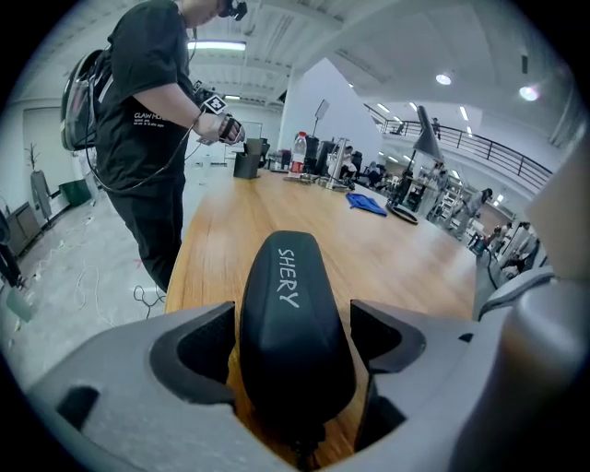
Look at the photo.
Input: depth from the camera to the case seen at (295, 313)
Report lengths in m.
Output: The case seen at (295, 313) is at a depth of 0.087 m.
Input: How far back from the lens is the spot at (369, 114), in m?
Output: The camera is separated from the spot at (369, 114) by 3.361 m.
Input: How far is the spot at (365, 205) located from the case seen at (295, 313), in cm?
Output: Measured in 3D, the distance from the spot at (365, 205) to the case seen at (295, 313) is 48.2 cm.
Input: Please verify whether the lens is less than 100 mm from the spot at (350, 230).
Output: No
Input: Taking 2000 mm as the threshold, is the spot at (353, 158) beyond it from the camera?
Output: Yes
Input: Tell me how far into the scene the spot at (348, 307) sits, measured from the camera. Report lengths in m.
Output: From the lens, the spot at (348, 307) is about 0.136 m away.
